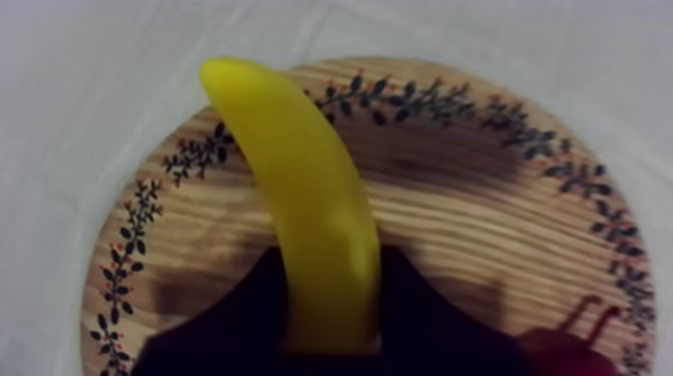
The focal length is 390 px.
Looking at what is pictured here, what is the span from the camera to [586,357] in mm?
129

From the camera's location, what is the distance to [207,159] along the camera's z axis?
0.18 m

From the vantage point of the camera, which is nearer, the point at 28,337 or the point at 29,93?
the point at 28,337

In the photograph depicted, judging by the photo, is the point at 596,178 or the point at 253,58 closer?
the point at 596,178

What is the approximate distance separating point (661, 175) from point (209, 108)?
0.24m

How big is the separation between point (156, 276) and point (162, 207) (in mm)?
34

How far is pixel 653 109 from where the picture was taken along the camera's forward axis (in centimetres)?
17.0

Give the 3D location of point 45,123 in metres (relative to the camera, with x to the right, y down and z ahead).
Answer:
(-0.186, -0.041, 0.184)

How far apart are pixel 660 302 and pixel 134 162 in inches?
11.59

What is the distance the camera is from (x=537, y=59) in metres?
0.17

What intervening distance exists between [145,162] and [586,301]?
0.739 feet

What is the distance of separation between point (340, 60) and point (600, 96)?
13.8 centimetres

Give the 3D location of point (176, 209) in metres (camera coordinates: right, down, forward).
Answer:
(-0.082, 0.010, 0.174)

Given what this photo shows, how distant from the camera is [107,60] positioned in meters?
0.19

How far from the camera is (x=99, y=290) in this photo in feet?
0.56

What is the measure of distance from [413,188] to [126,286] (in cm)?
14.8

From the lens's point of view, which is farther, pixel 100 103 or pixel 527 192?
pixel 100 103

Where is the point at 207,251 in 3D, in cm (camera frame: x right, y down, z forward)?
(-6.5, 2.9, 17.2)

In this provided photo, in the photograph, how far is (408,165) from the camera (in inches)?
6.54

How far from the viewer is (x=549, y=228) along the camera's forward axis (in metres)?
0.16

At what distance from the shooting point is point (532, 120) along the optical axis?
160mm
